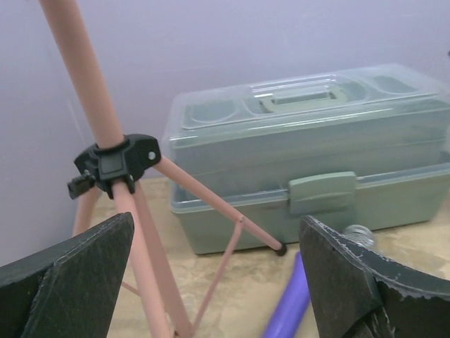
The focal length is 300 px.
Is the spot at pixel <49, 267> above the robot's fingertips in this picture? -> No.
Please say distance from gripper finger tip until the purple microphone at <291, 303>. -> 27.0 cm.
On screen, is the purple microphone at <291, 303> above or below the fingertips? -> Below.
